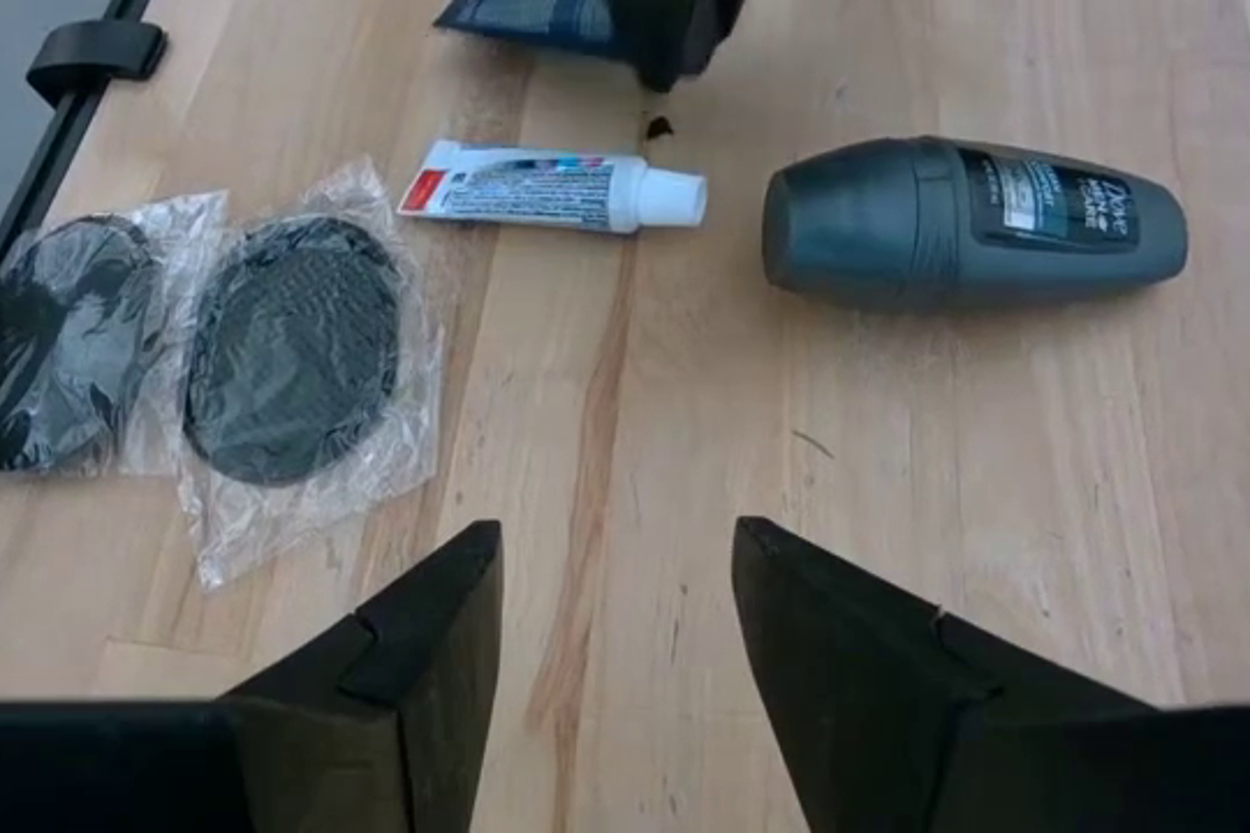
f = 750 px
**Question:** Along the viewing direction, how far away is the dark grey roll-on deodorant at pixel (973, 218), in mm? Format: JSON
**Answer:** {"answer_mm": 188}

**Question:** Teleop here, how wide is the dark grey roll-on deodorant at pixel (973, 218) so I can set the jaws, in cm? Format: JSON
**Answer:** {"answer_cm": 4.2}

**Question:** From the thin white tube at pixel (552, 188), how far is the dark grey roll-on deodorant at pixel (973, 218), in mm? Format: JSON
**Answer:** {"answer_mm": 120}

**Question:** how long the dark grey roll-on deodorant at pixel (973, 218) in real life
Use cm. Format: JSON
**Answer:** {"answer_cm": 11.0}

